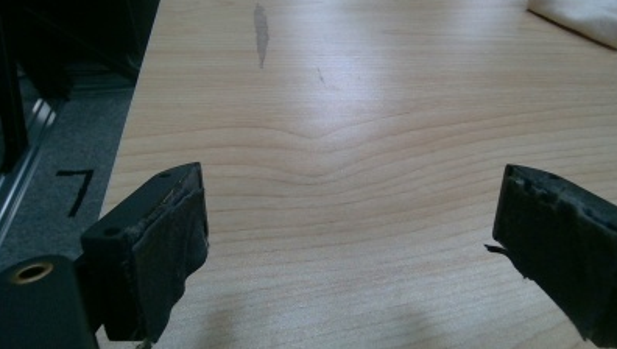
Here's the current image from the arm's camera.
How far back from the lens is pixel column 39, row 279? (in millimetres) Around 59 mm.
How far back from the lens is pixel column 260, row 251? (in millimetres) Around 127 mm.
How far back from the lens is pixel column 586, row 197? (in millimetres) Around 71 mm.
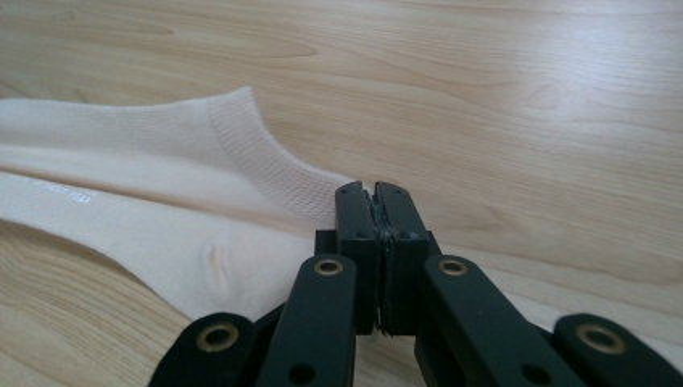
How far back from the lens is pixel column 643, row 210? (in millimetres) Around 108 mm.
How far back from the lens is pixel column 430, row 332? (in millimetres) Around 72 mm.
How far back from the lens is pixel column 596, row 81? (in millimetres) Around 137 mm.
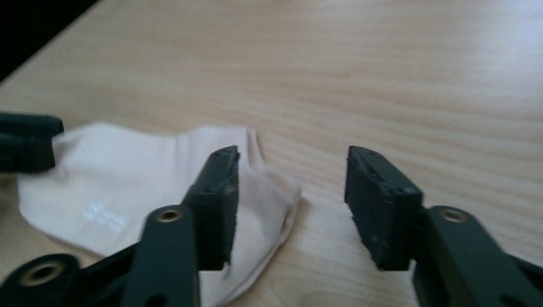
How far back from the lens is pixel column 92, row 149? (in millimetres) Around 211 mm.
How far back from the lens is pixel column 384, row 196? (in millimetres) Around 69 mm.
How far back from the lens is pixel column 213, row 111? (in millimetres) Around 218 mm.
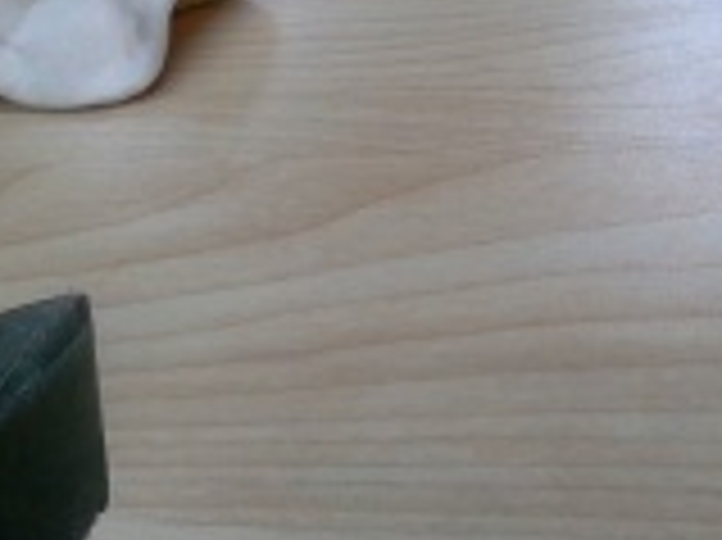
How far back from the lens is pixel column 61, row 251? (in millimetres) Around 204 mm.
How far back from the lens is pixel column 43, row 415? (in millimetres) Around 82 mm.
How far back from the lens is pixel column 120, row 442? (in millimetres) Around 165 mm.
